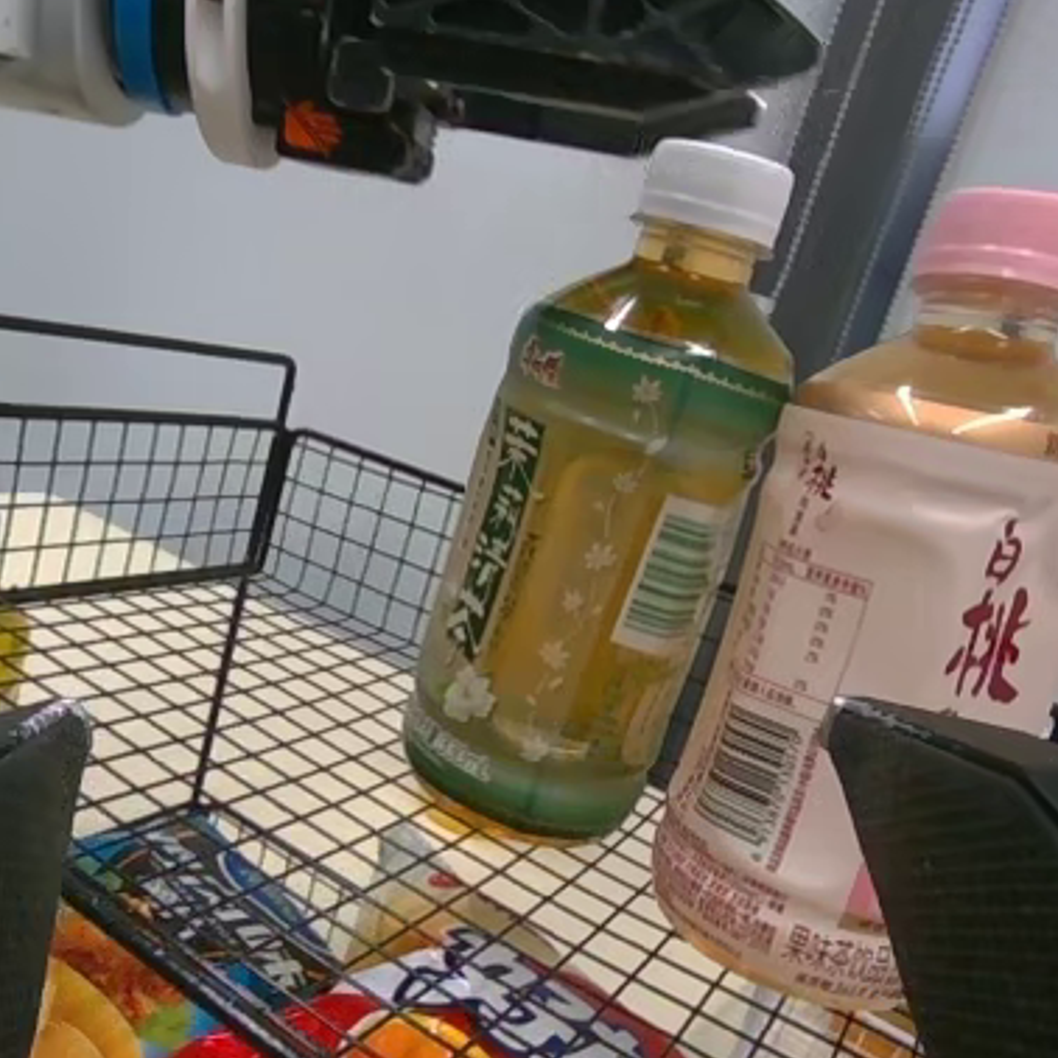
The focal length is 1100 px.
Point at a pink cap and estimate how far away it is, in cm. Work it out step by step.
Position in the image: (986, 233)
Edges: (1005, 277), (1018, 191)
Size in pixels = √((1018 − 1005)² + (277 − 191)²) = 87 px
Actual size ≈ 1.4 cm
Distance from the camera = focal length × actual size / size in pixels = 1100 × 1.4 / 87 = 17.7 cm
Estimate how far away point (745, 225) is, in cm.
20.5
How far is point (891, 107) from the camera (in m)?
0.676
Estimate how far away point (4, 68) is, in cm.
25.0
